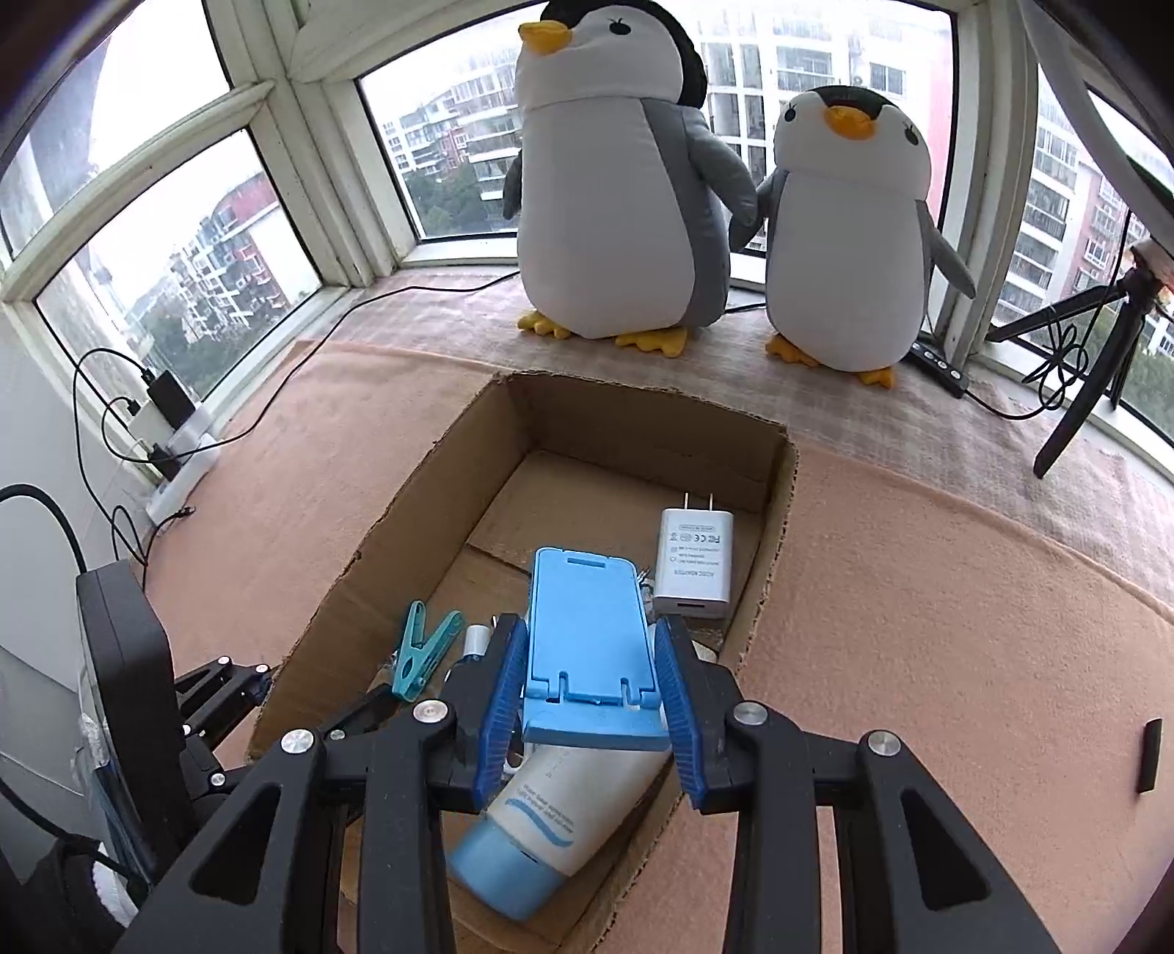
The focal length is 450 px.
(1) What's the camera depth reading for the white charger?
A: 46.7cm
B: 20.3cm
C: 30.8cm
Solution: B
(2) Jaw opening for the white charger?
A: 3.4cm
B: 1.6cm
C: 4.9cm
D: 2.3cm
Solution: A
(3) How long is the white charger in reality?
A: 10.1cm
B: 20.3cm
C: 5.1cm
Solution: C
